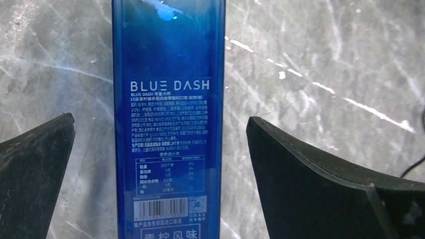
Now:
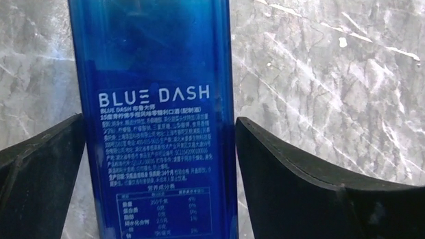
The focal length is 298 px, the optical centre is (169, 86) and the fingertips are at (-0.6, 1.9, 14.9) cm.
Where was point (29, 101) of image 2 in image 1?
[24, 101]
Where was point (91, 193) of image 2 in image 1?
[74, 183]
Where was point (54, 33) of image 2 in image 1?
[53, 44]
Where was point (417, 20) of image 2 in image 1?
[334, 64]
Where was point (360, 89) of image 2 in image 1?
[293, 112]
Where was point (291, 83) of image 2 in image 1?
[243, 104]
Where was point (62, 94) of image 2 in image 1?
[55, 97]
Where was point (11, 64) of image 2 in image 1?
[10, 67]
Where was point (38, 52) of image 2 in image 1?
[37, 59]
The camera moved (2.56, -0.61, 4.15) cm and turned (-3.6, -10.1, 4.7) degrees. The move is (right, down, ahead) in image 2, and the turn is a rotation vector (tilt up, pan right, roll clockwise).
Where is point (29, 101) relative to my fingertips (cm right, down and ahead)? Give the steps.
Same point in image 1: (24, 101)
Lens distortion: small
With the camera's turn undone = (24, 101) rotated by (3.6, 10.1, -4.7) degrees = (85, 91)
Shift in x = 85 - 29 = 56 px
Pixels from centre = 85 - 169 = -84 px
Depth = (focal length * move right - pixels from centre * move ahead) / shift = (298 * 2.56 - (-84) * 4.15) / 56 = (762.88 - (-348.6)) / 56 = 1111.48 / 56 = 19.8 cm
Right of the camera = (x - centre x) * depth / focal length = (29 - 169) * 19.8 / 298 = -9.3 cm
Down from the camera = (y - centre y) * depth / focal length = (101 - 86) * 19.8 / 298 = 1.0 cm
Offset = (right, down, depth) - fingertips = (-9.3, 1.0, 19.8) - (-0.6, 1.9, 14.9) = (-8.7, -0.9, 4.9) cm
If I closed now, would that point be between the fingertips? no
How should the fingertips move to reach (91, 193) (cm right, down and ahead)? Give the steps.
Same point in image 1: (74, 183)
Lens distortion: small
With the camera's turn undone = (74, 183) rotated by (3.6, 10.1, -4.7) degrees = (137, 164)
Shift in x = 137 - 91 = 46 px
Pixels from centre = 137 - 169 = -32 px
Depth = (focal length * move right - pixels from centre * move ahead) / shift = (298 * 2.56 - (-32) * 4.15) / 46 = (762.88 - (-132.8)) / 46 = 895.68 / 46 = 19.5 cm
Right of the camera = (x - centre x) * depth / focal length = (91 - 169) * 19.5 / 298 = -5.1 cm
Down from the camera = (y - centre y) * depth / focal length = (193 - 86) * 19.5 / 298 = 7.0 cm
Offset = (right, down, depth) - fingertips = (-5.1, 7.0, 19.5) - (-0.6, 1.9, 14.9) = (-4.5, 5.1, 4.6) cm
If I closed now, would that point be between the fingertips? no
